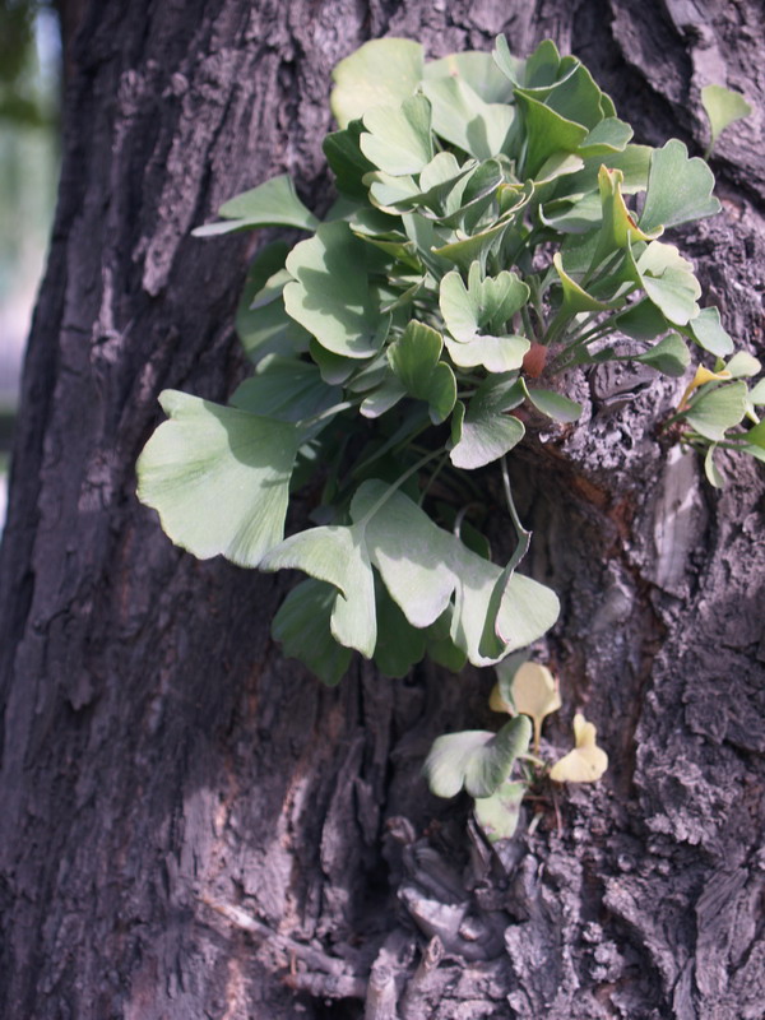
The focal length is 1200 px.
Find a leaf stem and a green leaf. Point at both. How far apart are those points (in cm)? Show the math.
Leaf stem: at (515, 522), depth ~ 43.6 cm
Green leaf: at (218, 478), depth ~ 43.6 cm
Difference across the image ~ 10.9 cm
Depth difference = 43.6 - 43.6 = 0.0 cm
Total distance = sqrt(difference across the image**2 + depth difference**2) = sqrt(10.9**2 + 0.0**2) = 10.9 cm
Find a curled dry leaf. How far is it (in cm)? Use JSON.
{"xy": [582, 756], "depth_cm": 49.1}
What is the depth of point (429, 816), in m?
0.532
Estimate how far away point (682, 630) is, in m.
0.497
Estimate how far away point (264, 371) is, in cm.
48.0
